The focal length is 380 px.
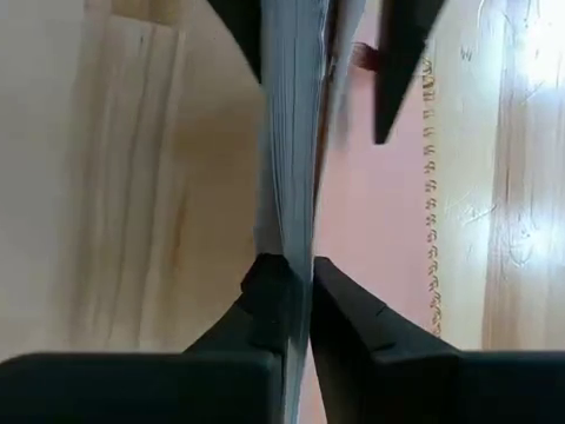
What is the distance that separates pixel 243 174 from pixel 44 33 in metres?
0.109

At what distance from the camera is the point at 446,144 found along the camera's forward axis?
22.2cm

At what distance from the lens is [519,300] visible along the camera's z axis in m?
0.235

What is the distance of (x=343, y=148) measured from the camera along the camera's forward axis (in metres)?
0.204

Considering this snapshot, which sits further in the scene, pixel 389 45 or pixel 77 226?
pixel 77 226

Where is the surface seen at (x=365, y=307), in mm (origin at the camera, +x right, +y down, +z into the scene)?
(16, 18, 74)

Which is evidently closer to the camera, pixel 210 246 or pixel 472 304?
pixel 210 246

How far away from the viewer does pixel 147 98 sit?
6.96 inches

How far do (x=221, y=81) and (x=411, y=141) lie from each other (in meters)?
0.109

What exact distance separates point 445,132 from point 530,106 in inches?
2.56

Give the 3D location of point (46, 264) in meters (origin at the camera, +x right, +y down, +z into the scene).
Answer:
(-0.104, 0.023, 0.164)

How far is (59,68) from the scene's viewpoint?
0.546 ft

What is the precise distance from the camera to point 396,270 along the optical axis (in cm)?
21.2

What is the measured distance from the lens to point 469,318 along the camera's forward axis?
0.738ft

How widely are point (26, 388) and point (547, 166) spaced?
285 mm

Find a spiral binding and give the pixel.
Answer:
[431, 176]

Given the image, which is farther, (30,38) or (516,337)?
(516,337)

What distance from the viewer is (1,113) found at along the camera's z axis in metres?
0.160
